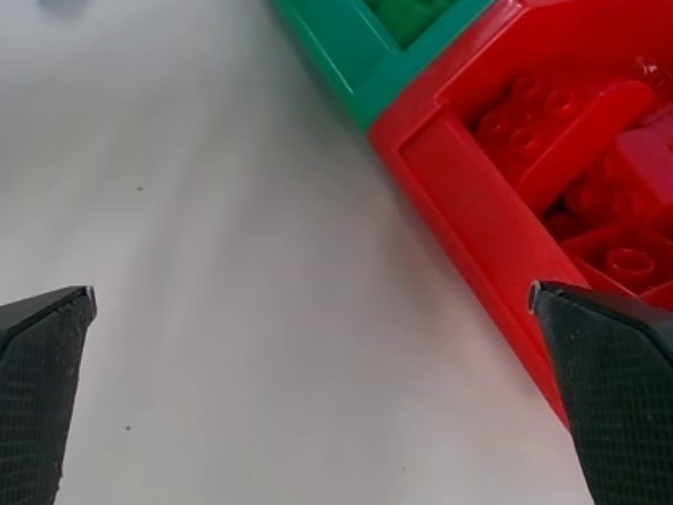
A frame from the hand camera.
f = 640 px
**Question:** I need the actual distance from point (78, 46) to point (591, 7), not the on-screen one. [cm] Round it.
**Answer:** Approximately 21 cm.

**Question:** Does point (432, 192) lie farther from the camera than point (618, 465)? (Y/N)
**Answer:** Y.

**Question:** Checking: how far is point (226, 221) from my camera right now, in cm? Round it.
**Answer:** Approximately 23 cm.

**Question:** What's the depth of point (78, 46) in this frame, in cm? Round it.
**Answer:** Approximately 27 cm.

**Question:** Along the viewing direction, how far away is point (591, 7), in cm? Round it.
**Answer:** Approximately 22 cm.

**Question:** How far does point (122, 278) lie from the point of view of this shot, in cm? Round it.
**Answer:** Approximately 21 cm.

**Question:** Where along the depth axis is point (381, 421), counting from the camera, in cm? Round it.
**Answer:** Approximately 20 cm.

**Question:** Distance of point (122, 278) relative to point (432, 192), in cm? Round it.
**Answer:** Approximately 11 cm.

